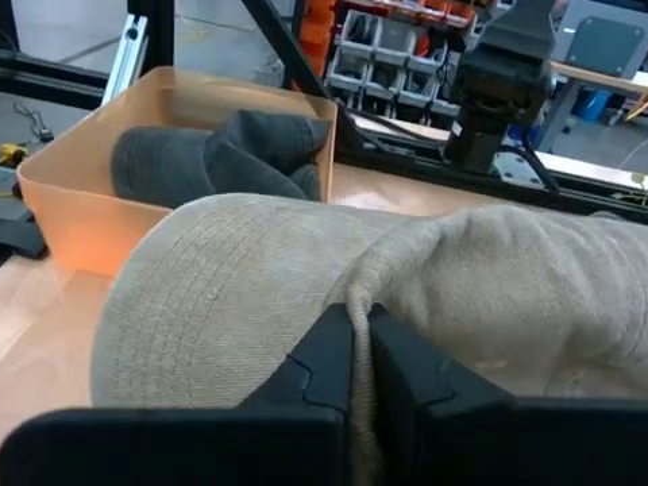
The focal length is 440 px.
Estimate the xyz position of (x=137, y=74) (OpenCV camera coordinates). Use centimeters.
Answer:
(-18.2, -16.3, 41.6)

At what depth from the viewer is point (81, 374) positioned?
0.222m

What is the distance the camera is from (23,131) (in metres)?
2.085

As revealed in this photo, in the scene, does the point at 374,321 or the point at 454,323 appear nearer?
the point at 374,321

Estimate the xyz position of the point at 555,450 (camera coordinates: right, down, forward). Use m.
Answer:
(0.018, 0.017, 0.035)

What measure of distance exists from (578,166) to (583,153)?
9.524ft

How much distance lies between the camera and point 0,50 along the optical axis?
0.499 metres

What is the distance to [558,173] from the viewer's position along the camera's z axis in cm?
55.0

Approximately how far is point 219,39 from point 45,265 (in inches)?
133.98

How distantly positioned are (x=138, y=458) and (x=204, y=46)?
3.711 m

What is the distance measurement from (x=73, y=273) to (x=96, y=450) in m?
0.284

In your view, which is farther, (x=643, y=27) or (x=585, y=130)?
(x=585, y=130)

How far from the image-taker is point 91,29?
3.079 metres

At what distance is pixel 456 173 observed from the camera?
49.0 centimetres

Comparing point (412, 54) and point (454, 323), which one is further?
point (412, 54)

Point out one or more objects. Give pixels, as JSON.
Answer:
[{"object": "brim", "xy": [208, 297]}]

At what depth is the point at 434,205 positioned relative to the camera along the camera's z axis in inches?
17.96

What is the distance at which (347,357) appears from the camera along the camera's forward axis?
0.246ft
